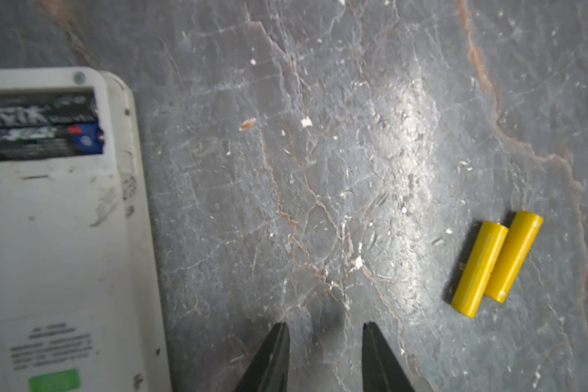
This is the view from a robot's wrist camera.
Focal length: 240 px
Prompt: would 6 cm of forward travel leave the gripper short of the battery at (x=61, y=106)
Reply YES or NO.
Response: NO.

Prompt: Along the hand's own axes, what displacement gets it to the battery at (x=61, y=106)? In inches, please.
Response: 3.5 in left; 3.1 in up; 1.0 in forward.

